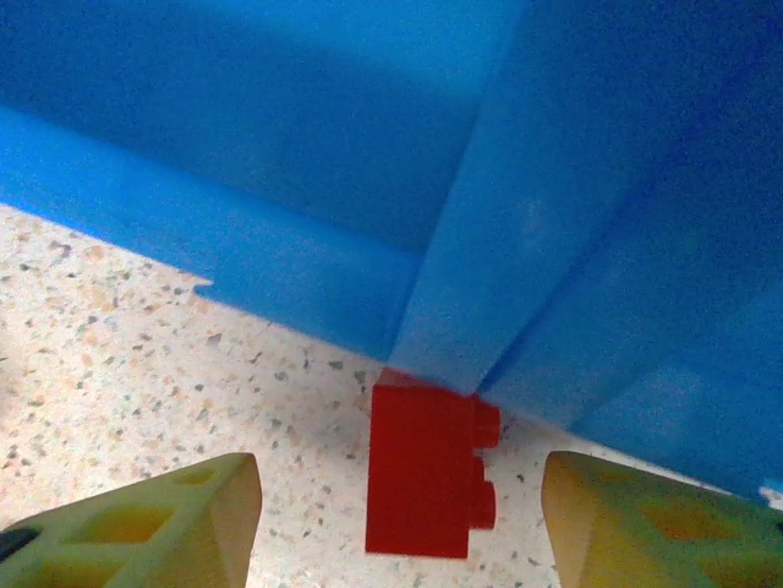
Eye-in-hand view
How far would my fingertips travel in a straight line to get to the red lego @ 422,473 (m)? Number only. 0.007
